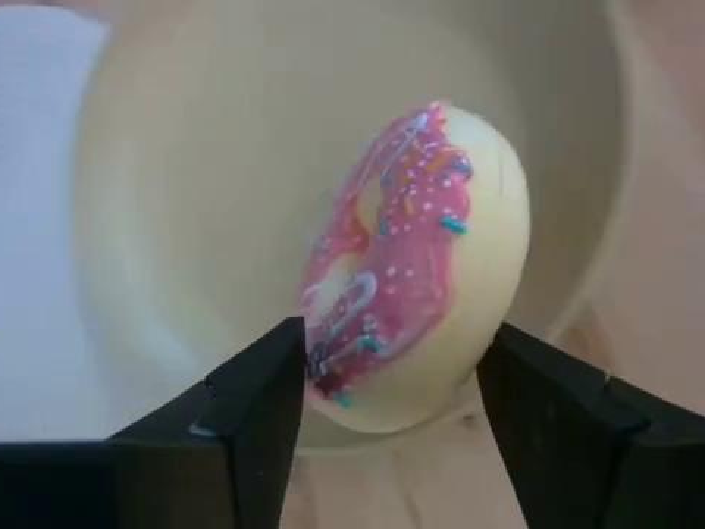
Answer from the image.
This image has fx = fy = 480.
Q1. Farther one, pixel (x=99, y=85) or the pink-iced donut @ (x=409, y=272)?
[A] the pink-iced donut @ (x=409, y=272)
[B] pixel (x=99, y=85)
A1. [B]

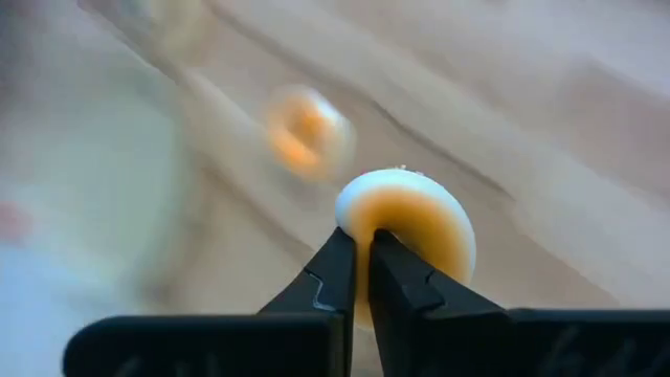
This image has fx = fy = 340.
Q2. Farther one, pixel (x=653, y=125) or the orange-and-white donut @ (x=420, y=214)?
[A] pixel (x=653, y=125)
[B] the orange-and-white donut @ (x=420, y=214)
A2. [A]

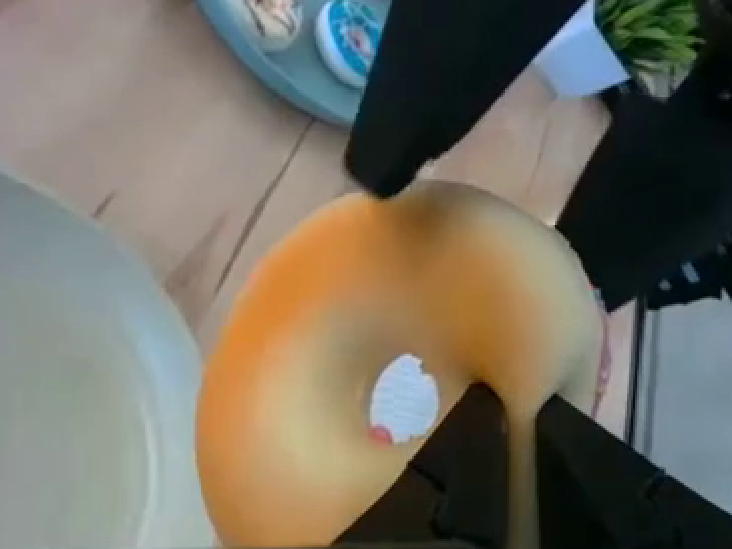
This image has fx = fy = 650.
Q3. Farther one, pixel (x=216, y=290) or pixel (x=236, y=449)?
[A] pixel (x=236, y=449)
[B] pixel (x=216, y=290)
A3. [B]

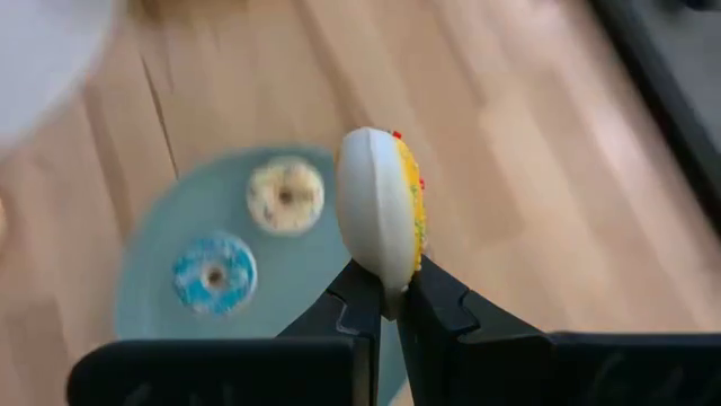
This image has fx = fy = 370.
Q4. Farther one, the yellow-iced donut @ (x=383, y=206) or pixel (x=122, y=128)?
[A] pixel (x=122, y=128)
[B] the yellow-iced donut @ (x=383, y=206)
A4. [A]

